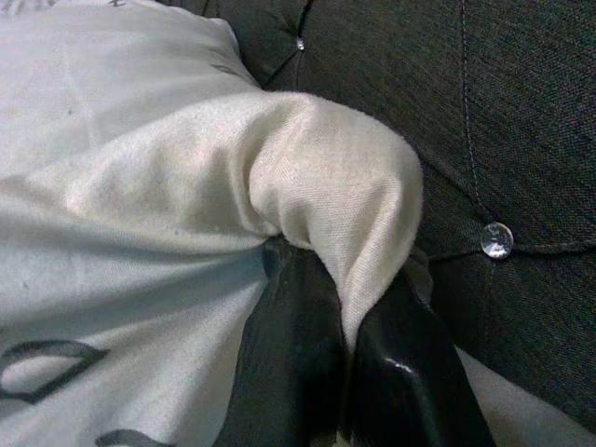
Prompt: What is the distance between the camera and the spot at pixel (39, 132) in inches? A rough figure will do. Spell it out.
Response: six inches

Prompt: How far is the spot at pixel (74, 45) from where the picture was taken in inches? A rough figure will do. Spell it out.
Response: nine inches

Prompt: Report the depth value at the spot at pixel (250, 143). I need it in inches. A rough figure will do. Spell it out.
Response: three inches

